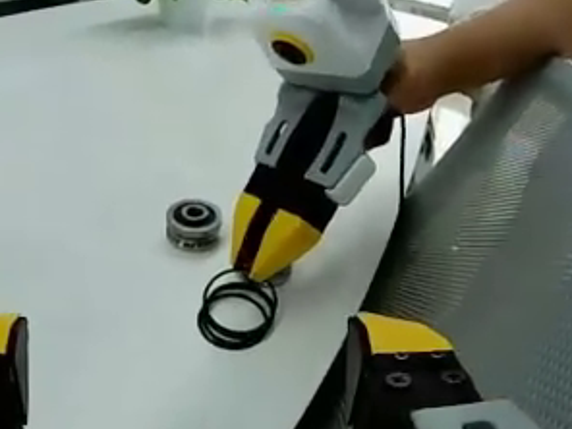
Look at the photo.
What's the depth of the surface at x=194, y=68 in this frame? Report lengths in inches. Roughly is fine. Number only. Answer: 25
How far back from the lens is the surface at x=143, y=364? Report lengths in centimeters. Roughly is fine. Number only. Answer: 21
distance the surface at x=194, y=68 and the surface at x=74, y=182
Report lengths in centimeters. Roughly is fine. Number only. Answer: 38
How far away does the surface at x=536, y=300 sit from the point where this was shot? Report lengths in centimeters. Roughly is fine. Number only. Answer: 18
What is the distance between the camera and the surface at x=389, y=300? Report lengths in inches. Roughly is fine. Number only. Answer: 12
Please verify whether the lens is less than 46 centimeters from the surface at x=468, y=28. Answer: Yes
